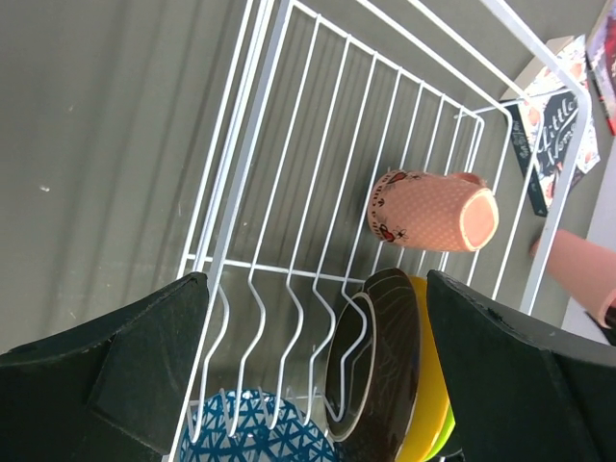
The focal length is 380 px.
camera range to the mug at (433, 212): 28cm
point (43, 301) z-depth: 23cm
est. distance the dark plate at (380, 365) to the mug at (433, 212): 12cm
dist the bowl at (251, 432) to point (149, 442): 22cm
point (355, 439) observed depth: 24cm
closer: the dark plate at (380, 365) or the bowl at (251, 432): the dark plate
